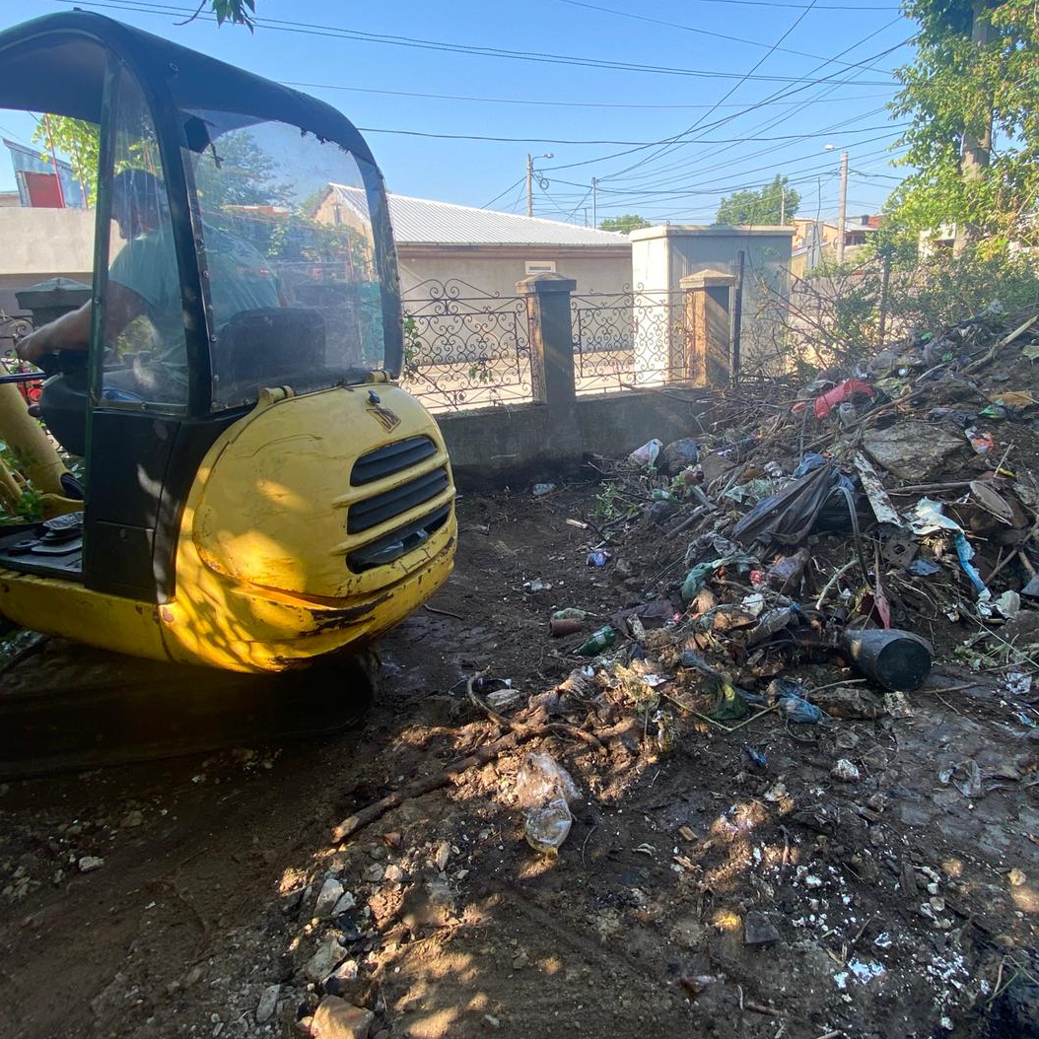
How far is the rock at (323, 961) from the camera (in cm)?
207.2
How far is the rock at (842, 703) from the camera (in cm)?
321.5
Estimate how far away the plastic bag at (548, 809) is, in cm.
259.2
